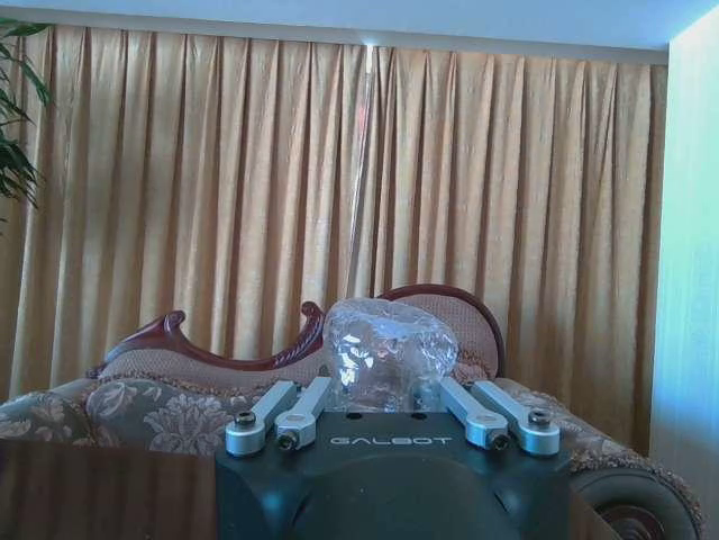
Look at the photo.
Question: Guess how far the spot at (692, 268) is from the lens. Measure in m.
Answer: 1.75m

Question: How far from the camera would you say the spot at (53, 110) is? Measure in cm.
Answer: 238cm

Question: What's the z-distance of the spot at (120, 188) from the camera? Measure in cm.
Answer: 238cm

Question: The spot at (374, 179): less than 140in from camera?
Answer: Yes

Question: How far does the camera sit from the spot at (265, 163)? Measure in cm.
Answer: 237cm

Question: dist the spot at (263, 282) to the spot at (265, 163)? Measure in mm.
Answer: 644mm

